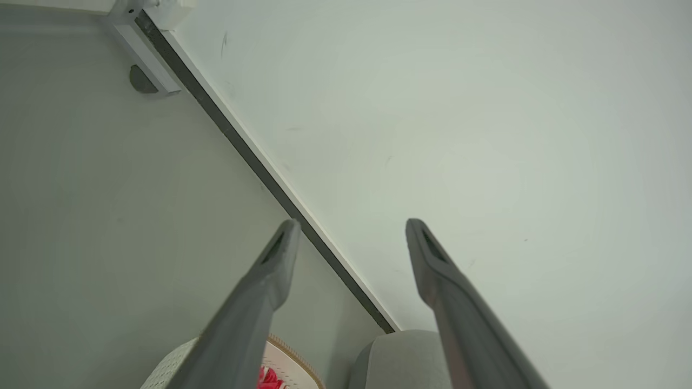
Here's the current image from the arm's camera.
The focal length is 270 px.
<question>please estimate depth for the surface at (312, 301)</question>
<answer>Approximately 79.3 cm.</answer>
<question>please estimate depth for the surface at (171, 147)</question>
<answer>Approximately 60.4 cm.</answer>
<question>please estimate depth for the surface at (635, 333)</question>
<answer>Approximately 83.2 cm.</answer>
